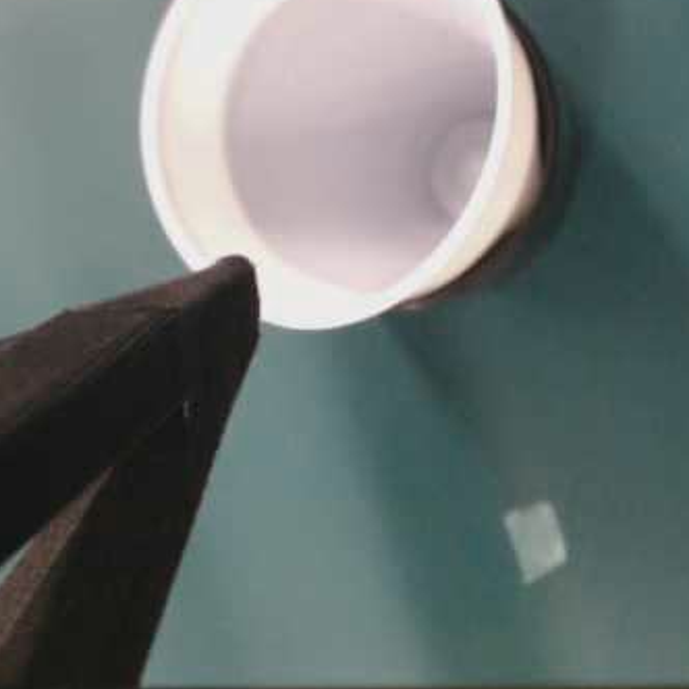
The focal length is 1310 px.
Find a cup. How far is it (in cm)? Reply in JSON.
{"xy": [337, 108], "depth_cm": 29.4}
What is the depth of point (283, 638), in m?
0.335
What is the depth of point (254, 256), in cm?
25.9
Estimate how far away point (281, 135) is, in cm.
28.3
